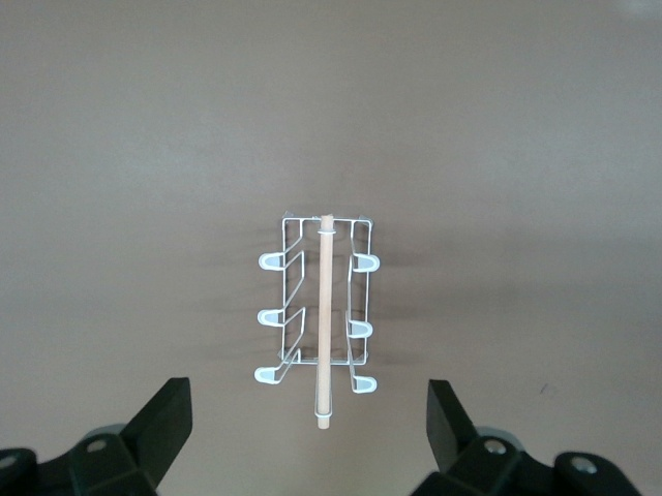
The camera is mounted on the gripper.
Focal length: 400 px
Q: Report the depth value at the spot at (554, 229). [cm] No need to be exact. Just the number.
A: 61
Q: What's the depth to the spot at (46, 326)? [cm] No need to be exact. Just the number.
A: 63
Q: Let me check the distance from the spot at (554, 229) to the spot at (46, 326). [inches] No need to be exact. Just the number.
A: 32
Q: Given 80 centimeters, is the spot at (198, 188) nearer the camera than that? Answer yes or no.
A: yes
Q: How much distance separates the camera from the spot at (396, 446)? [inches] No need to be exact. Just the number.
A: 26
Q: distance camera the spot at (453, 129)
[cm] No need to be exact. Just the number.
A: 59
